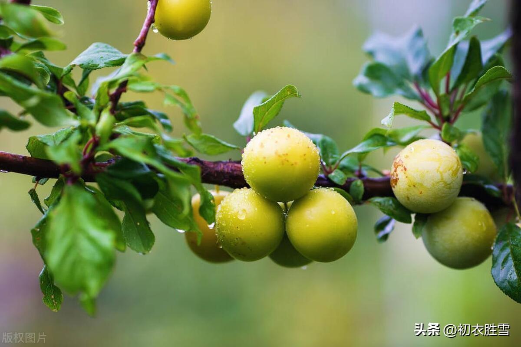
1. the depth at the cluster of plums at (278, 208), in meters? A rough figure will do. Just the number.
0.32
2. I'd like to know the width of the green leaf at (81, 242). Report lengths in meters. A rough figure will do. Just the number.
0.02
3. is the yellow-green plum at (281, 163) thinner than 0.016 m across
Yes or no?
No.
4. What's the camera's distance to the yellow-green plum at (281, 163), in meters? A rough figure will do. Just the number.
0.30
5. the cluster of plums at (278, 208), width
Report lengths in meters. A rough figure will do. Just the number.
0.07
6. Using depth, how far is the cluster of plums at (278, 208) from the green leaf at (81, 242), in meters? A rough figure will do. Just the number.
0.10
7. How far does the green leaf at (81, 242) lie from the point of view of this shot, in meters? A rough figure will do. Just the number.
0.25
